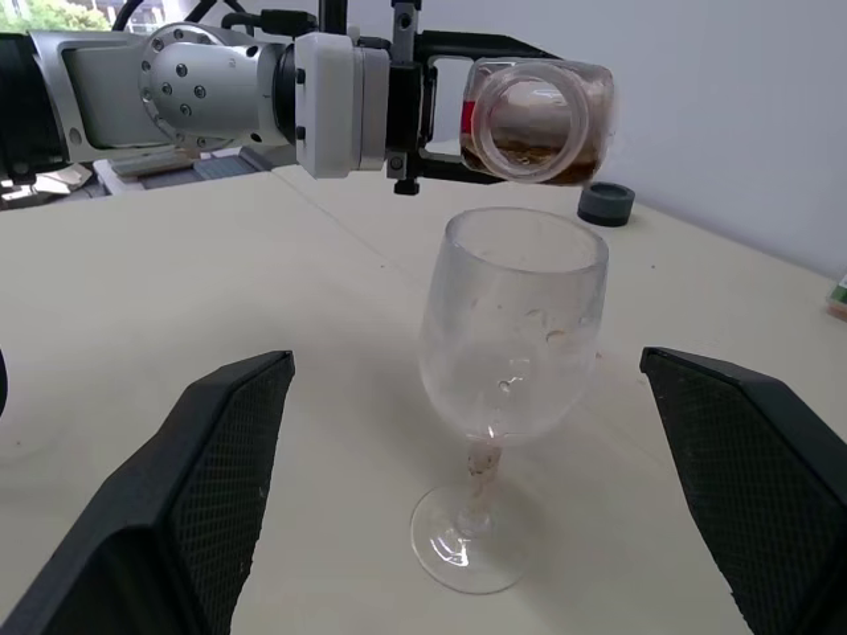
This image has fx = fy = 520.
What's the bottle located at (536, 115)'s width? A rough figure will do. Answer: The bottle located at (536, 115) has a width of 56 mm.
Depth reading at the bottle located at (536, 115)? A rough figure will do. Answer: Along the camera's viewing axis, the bottle located at (536, 115) is 193 mm out.
